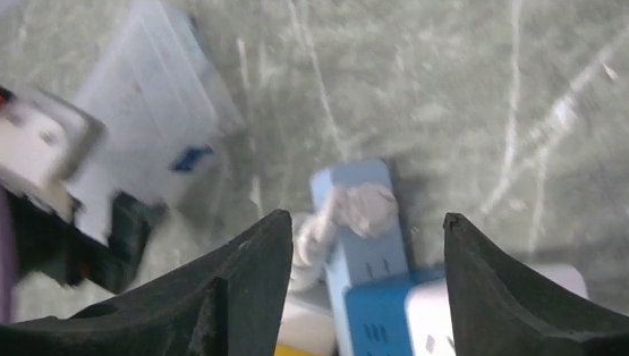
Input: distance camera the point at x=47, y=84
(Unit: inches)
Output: roughly 23.8 inches
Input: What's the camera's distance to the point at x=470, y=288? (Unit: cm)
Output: roughly 9.5 centimeters
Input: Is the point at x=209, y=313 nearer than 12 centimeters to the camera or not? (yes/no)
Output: yes
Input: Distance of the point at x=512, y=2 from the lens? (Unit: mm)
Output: roughly 260 millimeters
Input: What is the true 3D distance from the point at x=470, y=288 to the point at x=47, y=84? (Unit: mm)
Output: roughly 623 millimeters
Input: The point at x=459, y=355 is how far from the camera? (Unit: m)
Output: roughly 0.110 meters
